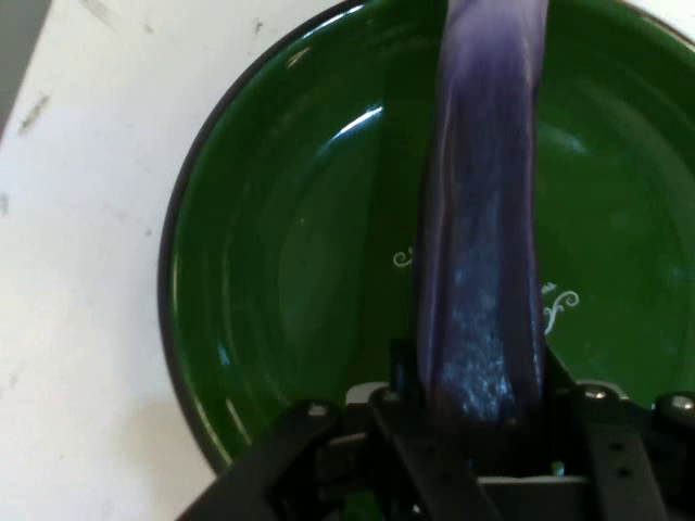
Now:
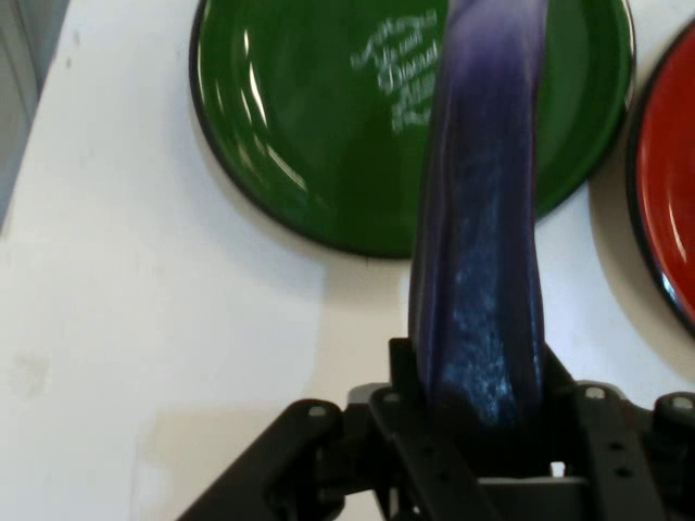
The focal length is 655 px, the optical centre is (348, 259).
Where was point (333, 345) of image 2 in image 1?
out of view
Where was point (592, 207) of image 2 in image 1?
out of view
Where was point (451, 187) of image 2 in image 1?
moved
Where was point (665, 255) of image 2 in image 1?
out of view
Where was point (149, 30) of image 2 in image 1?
[108, 201]
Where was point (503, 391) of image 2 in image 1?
moved
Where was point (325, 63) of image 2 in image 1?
[356, 263]
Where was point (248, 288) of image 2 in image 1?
out of view
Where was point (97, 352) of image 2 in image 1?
out of view
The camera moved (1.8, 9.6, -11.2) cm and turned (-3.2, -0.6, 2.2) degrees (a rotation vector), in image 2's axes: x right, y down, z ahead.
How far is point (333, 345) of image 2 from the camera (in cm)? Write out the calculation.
Same point in image 1: out of view, so can't triangulate
Depth by eye ≈ 34.4 cm
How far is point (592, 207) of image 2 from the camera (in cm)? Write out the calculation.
Same point in image 1: out of view, so can't triangulate
Depth by eye ≈ 34.8 cm
